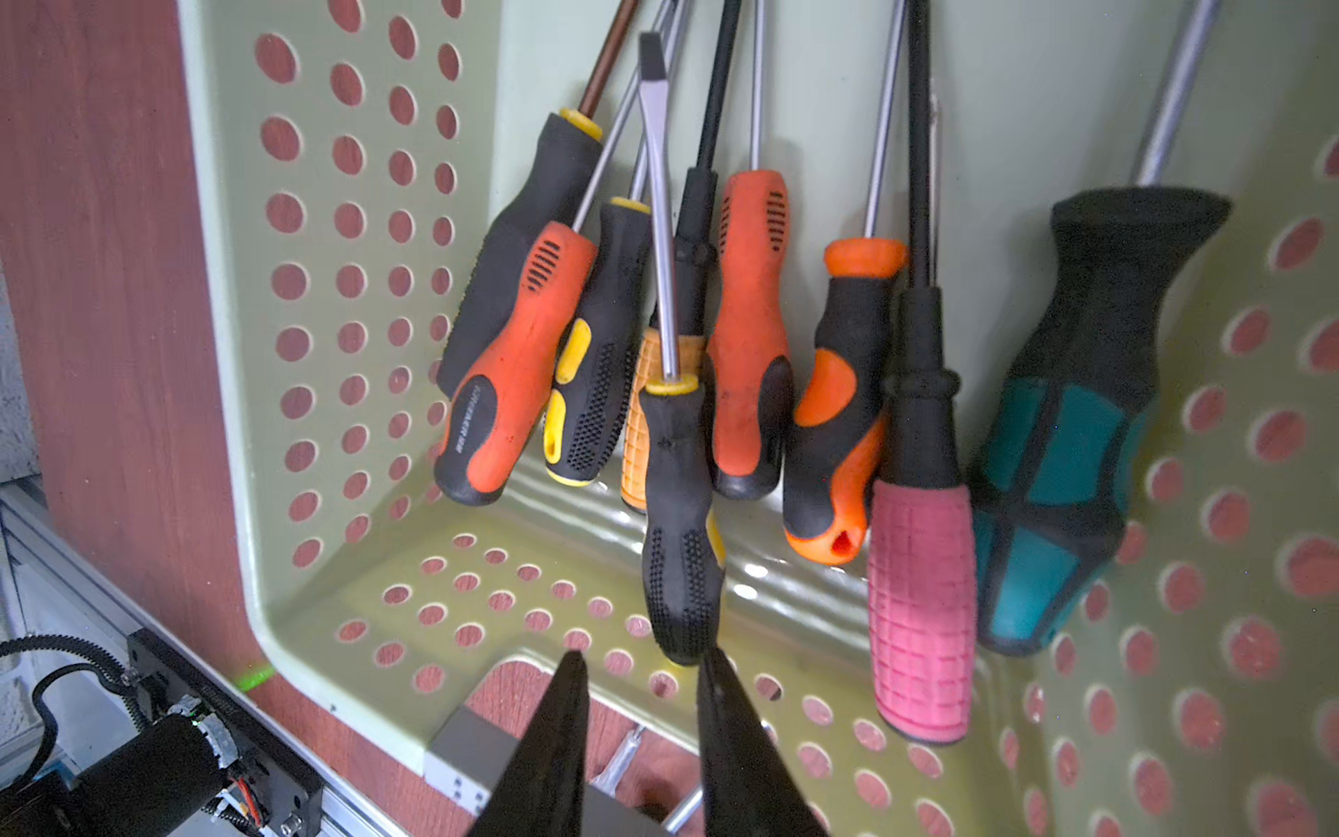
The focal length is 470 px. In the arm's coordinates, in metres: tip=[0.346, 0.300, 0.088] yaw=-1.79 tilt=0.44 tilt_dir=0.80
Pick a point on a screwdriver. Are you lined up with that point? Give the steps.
Screwdriver: at (1053, 472)
Where the gripper would land: (692, 566)
Error right in the image ≈ 0.078 m
Error up in the image ≈ 0.035 m
Image right, in the arm's axes = (cos(yaw), sin(yaw)) = (cos(-1.79), sin(-1.79)) = (-0.217, -0.976)
Image up, in the arm's axes = (-sin(yaw), cos(yaw)) = (0.976, -0.217)
Move = error right · image right + error up · image up = 0.078 · (-0.217, -0.976) + 0.035 · (0.976, -0.217) = (0.017, -0.084) m
Goal = tip + move = (0.346, 0.300) + (0.017, -0.084) = (0.363, 0.216) m
Length of the move = √(0.017² + (-0.084)²) = 0.086 m
Lined up (within 0.02 m)? 0.086 ≥ 0.02, so no
